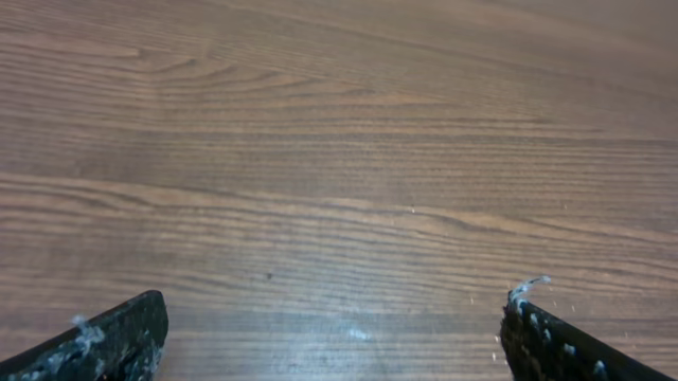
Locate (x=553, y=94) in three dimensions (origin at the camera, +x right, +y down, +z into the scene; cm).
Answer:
(23.5, -10.7, 37.5)

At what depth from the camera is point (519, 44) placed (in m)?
0.430

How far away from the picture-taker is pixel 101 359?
69 millimetres

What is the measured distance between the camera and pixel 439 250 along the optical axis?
0.713 feet

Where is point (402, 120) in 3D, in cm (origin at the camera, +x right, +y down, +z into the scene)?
(5.1, -5.9, 28.4)

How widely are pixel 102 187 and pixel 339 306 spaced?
14.4 cm

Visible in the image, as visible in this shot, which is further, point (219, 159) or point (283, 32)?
point (283, 32)

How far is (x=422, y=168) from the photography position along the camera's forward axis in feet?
0.840

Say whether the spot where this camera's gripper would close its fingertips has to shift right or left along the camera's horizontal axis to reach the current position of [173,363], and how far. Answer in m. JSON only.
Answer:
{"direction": "left", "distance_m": 0.071}

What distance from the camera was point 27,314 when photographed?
5.72 inches

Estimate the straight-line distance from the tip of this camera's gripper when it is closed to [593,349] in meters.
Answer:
0.058

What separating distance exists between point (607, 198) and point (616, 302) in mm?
103

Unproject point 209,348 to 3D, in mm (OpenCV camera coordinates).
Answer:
(-59, 71, 155)

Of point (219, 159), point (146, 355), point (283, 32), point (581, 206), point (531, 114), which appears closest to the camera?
point (146, 355)

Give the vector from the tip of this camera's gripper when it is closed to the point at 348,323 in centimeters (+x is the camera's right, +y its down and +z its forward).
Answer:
(0.5, 3.4, 8.2)

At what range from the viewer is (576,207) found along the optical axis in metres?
0.274

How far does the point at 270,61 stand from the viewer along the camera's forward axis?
0.288 meters

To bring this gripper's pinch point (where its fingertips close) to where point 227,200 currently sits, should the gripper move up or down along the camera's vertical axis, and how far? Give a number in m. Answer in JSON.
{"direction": "up", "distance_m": 0.029}

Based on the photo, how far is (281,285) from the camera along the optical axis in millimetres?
180

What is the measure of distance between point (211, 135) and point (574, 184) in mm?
293

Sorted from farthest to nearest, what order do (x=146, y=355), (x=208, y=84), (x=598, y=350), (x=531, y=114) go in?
(x=531, y=114)
(x=208, y=84)
(x=146, y=355)
(x=598, y=350)

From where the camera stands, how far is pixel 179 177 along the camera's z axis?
0.662ft

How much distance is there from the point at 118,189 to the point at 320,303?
127 millimetres

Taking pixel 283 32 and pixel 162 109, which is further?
pixel 283 32

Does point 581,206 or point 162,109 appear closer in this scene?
point 162,109

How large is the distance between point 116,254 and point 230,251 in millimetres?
54

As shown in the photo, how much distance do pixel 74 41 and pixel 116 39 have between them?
1.02 inches
